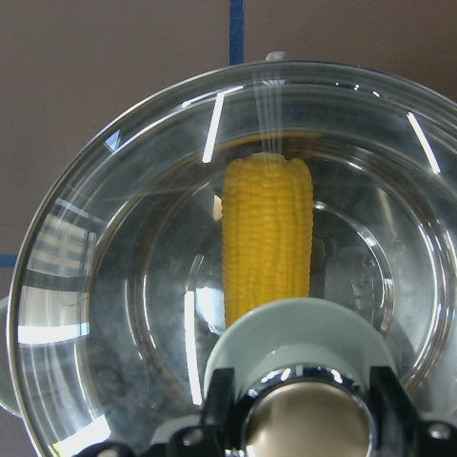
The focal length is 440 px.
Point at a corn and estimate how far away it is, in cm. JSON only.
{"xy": [268, 199], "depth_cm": 23.0}
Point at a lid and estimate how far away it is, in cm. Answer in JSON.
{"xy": [441, 243], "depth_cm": 25.4}
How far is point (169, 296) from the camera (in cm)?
28.2
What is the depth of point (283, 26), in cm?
30.9
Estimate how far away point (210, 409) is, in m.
0.126
